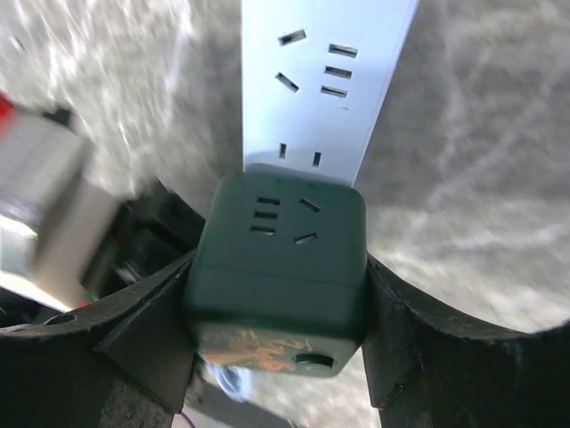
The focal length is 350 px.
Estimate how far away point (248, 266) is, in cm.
10.8
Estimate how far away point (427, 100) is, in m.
0.142
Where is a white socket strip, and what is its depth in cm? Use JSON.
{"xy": [319, 58], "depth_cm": 9.1}
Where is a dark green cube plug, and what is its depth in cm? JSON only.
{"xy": [273, 299], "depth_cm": 10.4}
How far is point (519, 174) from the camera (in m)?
0.144
